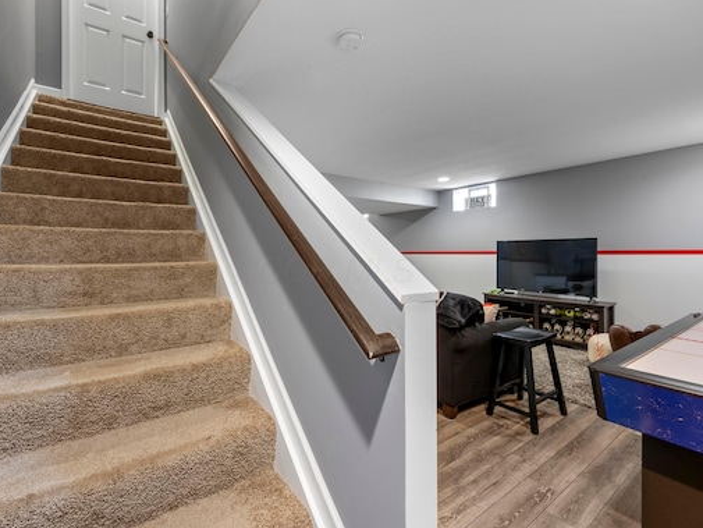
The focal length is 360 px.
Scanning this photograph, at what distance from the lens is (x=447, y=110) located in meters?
2.97

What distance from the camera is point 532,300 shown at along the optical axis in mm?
5006

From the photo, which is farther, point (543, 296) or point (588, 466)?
point (543, 296)

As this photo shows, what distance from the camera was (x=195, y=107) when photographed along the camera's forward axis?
252 centimetres

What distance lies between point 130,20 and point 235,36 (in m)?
3.00

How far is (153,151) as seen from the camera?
2.69 metres

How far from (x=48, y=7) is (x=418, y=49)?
12.4ft

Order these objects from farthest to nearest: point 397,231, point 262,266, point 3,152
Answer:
point 397,231, point 3,152, point 262,266

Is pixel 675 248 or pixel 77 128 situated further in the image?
pixel 675 248

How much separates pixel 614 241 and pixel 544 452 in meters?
3.46

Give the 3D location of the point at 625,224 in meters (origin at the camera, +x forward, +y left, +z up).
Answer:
(4.62, -3.26, 0.46)

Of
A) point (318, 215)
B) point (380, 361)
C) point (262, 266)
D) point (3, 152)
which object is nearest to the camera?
point (380, 361)

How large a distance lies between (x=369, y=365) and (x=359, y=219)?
1.40ft

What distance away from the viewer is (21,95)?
100 inches

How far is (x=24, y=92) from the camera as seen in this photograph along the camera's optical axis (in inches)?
103

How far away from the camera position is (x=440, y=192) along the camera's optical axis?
6.69 meters

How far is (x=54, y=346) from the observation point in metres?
1.30

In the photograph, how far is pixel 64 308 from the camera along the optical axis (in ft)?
4.87

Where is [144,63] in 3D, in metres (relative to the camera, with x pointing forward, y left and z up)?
(3.76, 2.24, 2.15)

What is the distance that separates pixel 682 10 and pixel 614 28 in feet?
0.81

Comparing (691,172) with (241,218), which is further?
(691,172)

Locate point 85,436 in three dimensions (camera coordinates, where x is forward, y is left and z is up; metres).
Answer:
(1.17, 0.92, -0.59)

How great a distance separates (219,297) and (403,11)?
162cm
